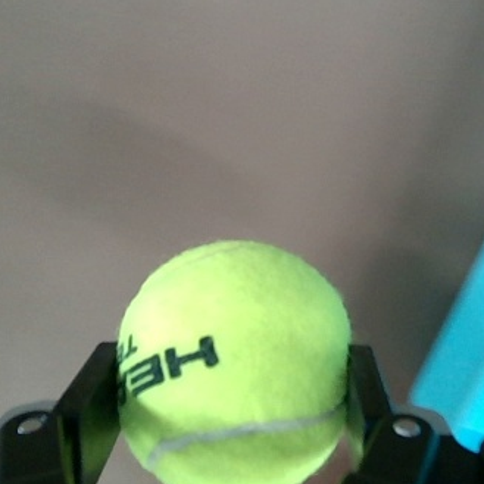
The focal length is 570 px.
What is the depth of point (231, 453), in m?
0.12
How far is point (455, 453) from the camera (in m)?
0.11
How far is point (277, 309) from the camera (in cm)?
13.4
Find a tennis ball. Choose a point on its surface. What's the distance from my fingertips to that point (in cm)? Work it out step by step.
Where the fingertips would meet: at (238, 372), depth ~ 16.4 cm
Tennis ball: at (234, 336), depth ~ 12.9 cm
Forward = object depth - fingertip depth = 12.9 - 16.4 = -3.5 cm
Right of the fingertips ~ 0.2 cm
Down from the fingertips ~ -2.1 cm
Straight-line distance = sqrt(forward**2 + right**2 + down**2) = sqrt((-3.5)**2 + 0.2**2 + (-2.1)**2) = 4.1 cm
